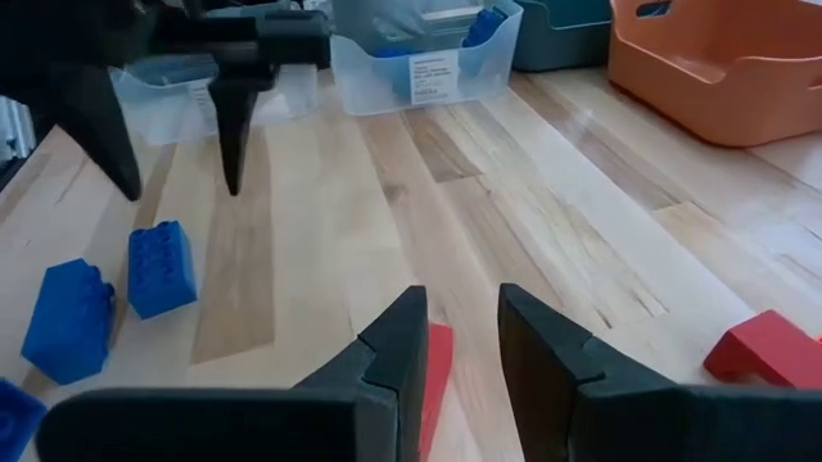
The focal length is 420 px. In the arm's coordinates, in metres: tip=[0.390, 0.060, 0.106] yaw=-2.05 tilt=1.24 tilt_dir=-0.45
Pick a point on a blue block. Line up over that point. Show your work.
Blue block: pixel (161, 271)
Spot straight below the gripper: below the image
Gap right in the image ~ -0.175 m
Gap up in the image ~ 0.107 m
Image right, in the arm's axes = (cos(yaw), sin(yaw)) = (cos(-2.05), sin(-2.05)) = (-0.461, -0.887)
Image up, in the arm's axes = (-sin(yaw), cos(yaw)) = (0.887, -0.461)
Move = gap right * image right + gap up * image up = -0.175 * (-0.461, -0.887) + 0.107 * (0.887, -0.461) = (0.176, 0.106) m
Target = tip + move = (0.390, 0.060) + (0.176, 0.106) = (0.566, 0.166) m
Distance to move = sqrt(0.176**2 + 0.106**2) = 0.205 m
Already lined up (within 0.02 m)? 0.205 >= 0.02, so no
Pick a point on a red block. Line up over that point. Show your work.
Red block: pixel (766, 350)
Spot straight below the gripper: below the image
Gap right in the image ~ 0.135 m
Gap up in the image ~ 0.036 m
Image right, in the arm's axes = (cos(yaw), sin(yaw)) = (cos(-2.05), sin(-2.05)) = (-0.461, -0.887)
Image up, in the arm's axes = (-sin(yaw), cos(yaw)) = (0.887, -0.461)
Move = gap right * image right + gap up * image up = 0.135 * (-0.461, -0.887) + 0.036 * (0.887, -0.461) = (-0.030, -0.136) m
Target = tip + move = (0.390, 0.060) + (-0.030, -0.136) = (0.360, -0.076) m
Distance to move = sqrt((-0.030)**2 + (-0.136)**2) = 0.139 m
Already lined up (within 0.02 m)? 0.139 >= 0.02, so no
